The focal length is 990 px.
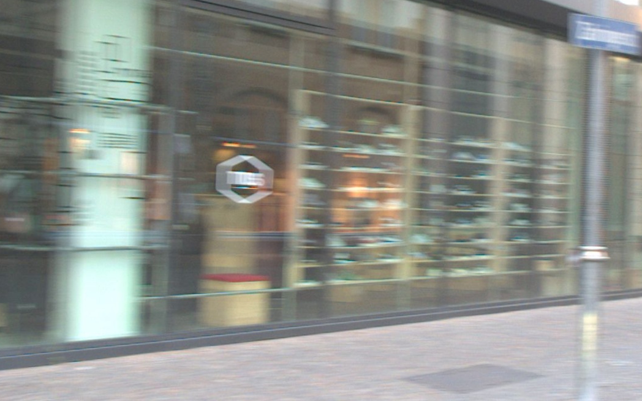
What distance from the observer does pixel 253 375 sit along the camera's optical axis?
806cm

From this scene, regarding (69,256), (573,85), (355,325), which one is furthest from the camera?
(573,85)

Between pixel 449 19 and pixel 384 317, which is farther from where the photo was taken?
pixel 449 19

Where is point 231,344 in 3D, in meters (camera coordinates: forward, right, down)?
(9.27, -0.83, 1.28)

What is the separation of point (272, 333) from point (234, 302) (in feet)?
1.64

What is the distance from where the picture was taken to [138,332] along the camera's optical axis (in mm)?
8823

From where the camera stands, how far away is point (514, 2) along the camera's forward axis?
1264 cm

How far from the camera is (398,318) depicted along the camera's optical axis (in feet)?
37.4

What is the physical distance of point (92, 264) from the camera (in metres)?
9.01

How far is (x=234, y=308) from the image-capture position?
395 inches

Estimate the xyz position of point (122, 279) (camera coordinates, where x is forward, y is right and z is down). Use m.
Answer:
(9.26, -1.82, 0.69)

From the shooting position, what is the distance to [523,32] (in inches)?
538

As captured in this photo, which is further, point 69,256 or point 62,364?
point 69,256

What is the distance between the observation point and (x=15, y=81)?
2086cm

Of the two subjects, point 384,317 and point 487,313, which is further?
point 487,313

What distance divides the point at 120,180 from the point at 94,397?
270 cm

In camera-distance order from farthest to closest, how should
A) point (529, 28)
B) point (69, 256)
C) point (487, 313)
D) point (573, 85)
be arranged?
point (573, 85), point (529, 28), point (487, 313), point (69, 256)

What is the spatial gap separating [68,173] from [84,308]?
119cm

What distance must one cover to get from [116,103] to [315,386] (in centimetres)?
320

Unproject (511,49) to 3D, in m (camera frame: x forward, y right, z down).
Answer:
(13.56, 2.63, -1.99)

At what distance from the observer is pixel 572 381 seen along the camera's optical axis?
814 cm

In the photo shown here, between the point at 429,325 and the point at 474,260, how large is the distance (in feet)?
14.5

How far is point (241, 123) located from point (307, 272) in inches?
266
